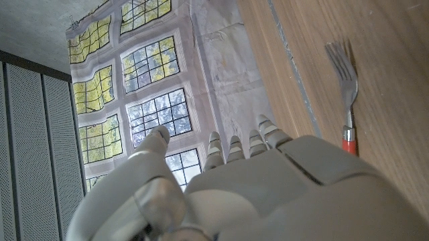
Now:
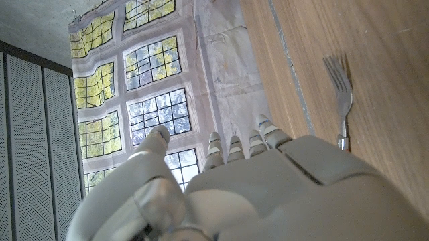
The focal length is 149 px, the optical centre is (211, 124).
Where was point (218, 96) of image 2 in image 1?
[217, 94]
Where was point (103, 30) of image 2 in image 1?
[100, 34]
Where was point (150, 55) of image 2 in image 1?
[148, 56]
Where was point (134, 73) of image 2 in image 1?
[132, 75]
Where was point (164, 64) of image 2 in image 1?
[162, 65]
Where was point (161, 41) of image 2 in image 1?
[158, 42]
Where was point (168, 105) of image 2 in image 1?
[168, 106]
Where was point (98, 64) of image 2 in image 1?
[96, 68]
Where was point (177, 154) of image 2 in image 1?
[179, 155]
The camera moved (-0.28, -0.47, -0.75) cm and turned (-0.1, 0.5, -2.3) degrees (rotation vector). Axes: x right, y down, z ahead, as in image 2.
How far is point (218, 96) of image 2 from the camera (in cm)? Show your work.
Match in image 1: (217, 94)
Lens distortion: small
With the camera's turn undone = (217, 94) rotated by (0.1, -0.5, 2.3) degrees = (217, 94)
Parallax in y = 94 − 96 = -2 px, too small to triangulate
Depth by eye ≈ 57.9 cm
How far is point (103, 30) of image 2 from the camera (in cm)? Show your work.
Match in image 1: (100, 34)
Lens distortion: small, but non-square pixels can throw off triangulation
Depth by eye ≈ 76.3 cm
